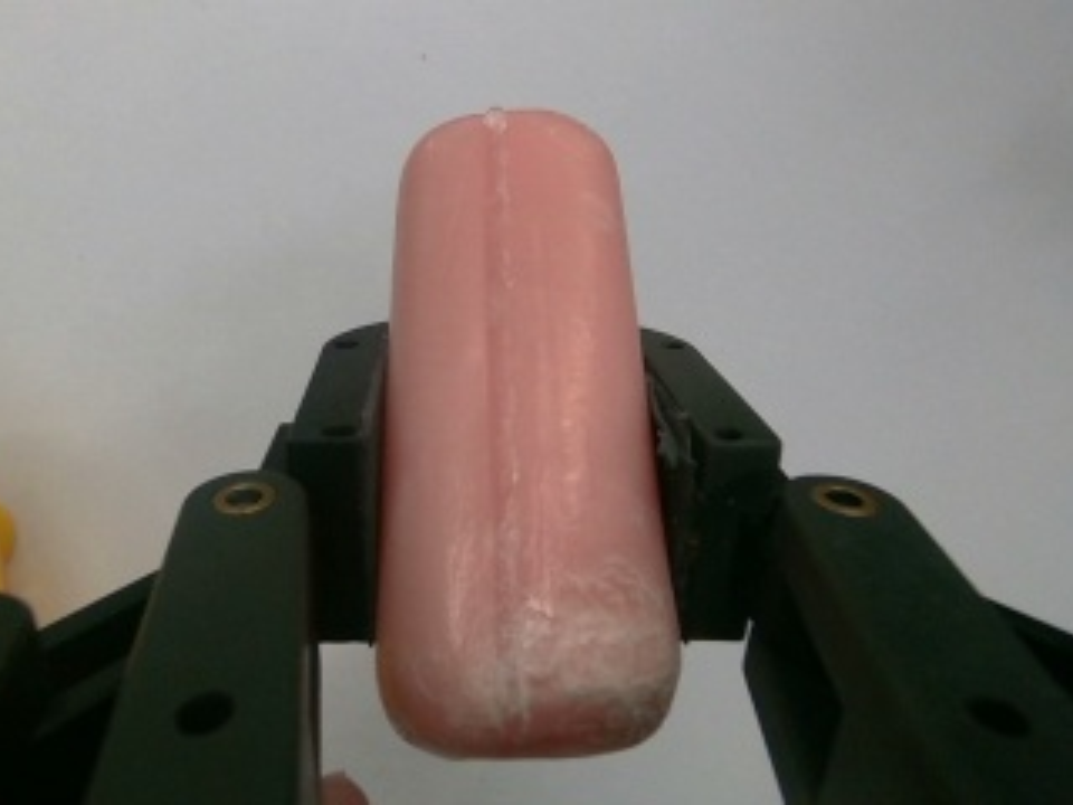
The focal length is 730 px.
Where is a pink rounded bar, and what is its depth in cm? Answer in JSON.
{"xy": [528, 618], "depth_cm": 7.5}
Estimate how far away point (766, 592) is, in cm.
7.9
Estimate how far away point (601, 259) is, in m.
0.094
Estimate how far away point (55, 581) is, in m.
0.204
